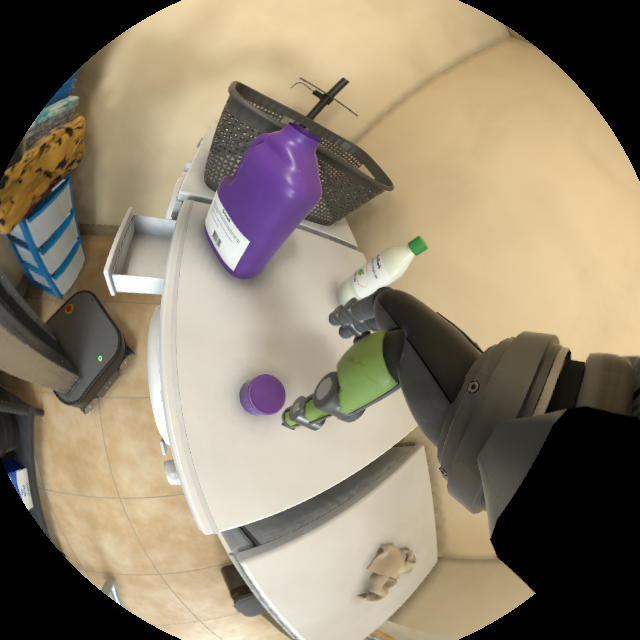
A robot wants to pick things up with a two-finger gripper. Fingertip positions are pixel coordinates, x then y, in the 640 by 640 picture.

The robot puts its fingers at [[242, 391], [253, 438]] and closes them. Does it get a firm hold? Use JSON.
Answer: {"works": false, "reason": "finger_hits_object"}

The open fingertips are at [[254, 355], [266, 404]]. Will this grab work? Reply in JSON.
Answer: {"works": false, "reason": "finger_hits_object"}

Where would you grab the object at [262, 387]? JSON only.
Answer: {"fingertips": [[252, 371], [265, 421]]}

